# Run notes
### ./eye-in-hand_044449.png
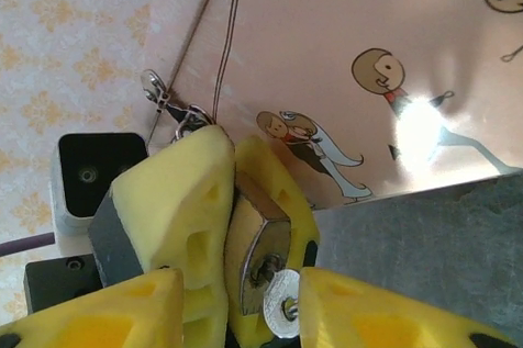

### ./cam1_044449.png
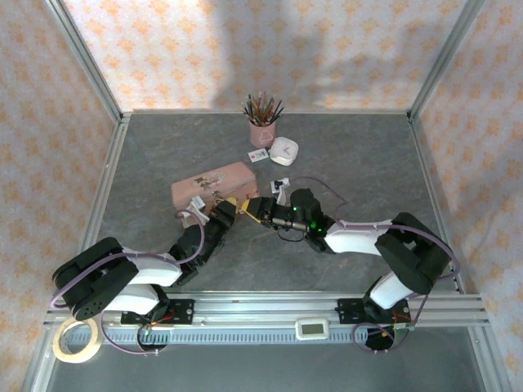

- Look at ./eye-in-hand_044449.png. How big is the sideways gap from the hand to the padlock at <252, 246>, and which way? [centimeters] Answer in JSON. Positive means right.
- {"right_cm": 0.3}
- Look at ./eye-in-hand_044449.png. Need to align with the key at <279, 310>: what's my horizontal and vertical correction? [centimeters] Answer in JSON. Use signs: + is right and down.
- {"right_cm": 1.0, "down_cm": 1.9}
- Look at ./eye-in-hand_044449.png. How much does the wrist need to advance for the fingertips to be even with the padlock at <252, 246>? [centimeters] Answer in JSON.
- {"answer_cm": 1.2}
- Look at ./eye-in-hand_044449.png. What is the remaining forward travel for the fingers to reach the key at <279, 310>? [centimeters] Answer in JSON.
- {"answer_cm": 1.0}
